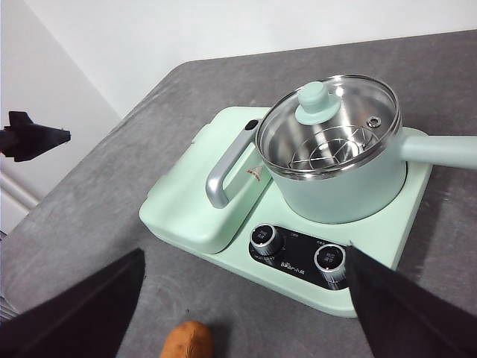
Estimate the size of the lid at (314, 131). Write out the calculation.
True size ≈ 15.3 cm
Edges: (260, 152), (397, 100)
Size in the image = sqrt((397 - 260)^2 + (152 - 100)^2) = 147 px
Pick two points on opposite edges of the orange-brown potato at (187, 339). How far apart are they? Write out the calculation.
True size ≈ 5.2 cm
Edges: (166, 339), (212, 339)
Size in the image = 212 - 166 = 46 px
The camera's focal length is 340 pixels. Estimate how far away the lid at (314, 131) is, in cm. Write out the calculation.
Distance = focal length * true size / size in the image = 340 * 15.3 / 147 = 35.4 cm
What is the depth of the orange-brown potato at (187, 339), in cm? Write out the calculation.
Distance = focal length * true size / size in the image = 340 * 5.2 / 46 = 38.4 cm
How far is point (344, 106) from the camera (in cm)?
37.7
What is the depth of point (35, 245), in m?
0.72
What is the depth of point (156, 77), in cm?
121.0
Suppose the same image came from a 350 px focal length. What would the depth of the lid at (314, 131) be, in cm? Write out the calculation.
Distance = focal length * true size / size in the image = 350 * 15.3 / 147 = 36.4 cm
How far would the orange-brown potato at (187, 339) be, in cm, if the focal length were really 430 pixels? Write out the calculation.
Distance = focal length * true size / size in the image = 430 * 5.2 / 46 = 48.6 cm
